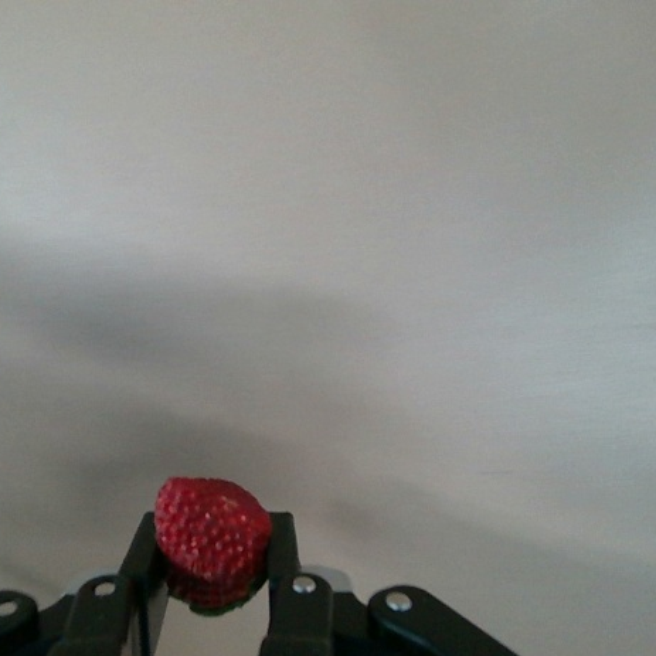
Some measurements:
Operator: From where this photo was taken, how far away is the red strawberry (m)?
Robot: 0.135 m
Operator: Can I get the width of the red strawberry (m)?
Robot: 0.027 m
